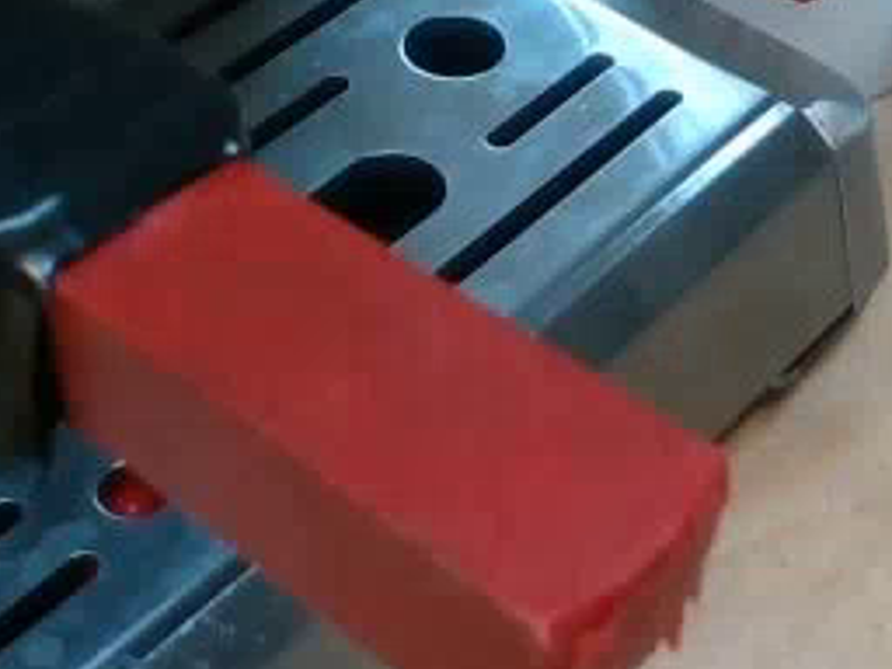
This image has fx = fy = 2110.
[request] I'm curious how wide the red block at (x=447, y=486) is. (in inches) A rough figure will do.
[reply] ~1 in
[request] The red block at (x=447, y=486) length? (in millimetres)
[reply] ~48 mm
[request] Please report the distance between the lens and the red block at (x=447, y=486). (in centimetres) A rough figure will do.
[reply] ~14 cm
